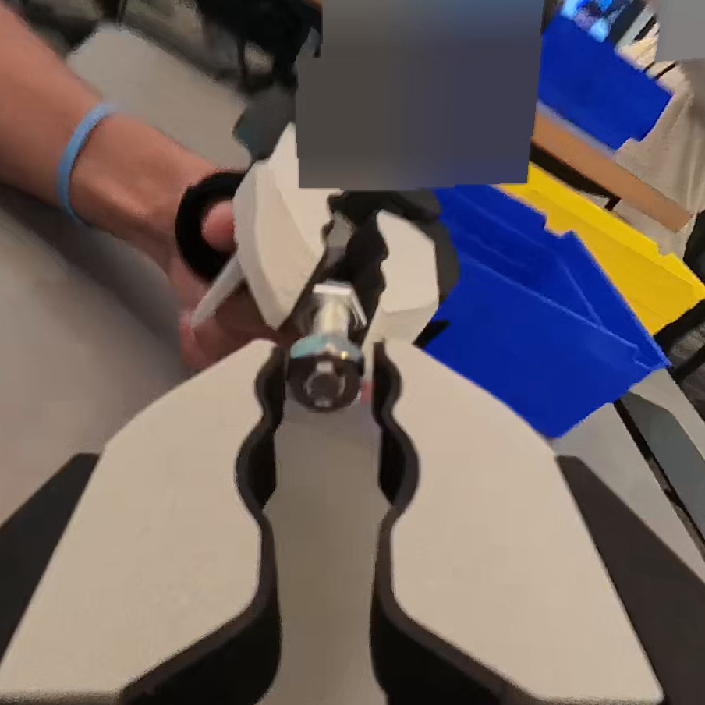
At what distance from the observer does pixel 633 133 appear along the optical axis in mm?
987

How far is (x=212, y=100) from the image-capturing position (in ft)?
2.211

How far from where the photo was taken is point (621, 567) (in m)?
0.076

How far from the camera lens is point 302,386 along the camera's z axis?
0.462 feet

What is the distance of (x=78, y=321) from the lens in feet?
1.067

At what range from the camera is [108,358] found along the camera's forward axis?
31.6 centimetres

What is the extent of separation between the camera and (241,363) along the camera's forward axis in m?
0.115

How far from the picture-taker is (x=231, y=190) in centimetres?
21.6

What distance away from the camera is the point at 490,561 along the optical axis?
7.6 cm
